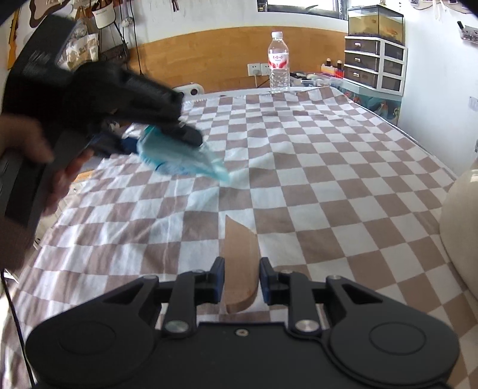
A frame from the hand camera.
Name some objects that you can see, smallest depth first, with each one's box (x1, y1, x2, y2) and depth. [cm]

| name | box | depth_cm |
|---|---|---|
| checkered tablecloth | [15, 88, 478, 389] | 26.4 |
| clear plastic water bottle | [268, 31, 290, 93] | 52.0 |
| white drawer cabinet | [344, 36, 407, 96] | 75.7 |
| white chair | [173, 83, 205, 100] | 96.7 |
| white wall socket | [247, 63, 261, 76] | 122.1 |
| white wall socket | [261, 63, 270, 76] | 122.6 |

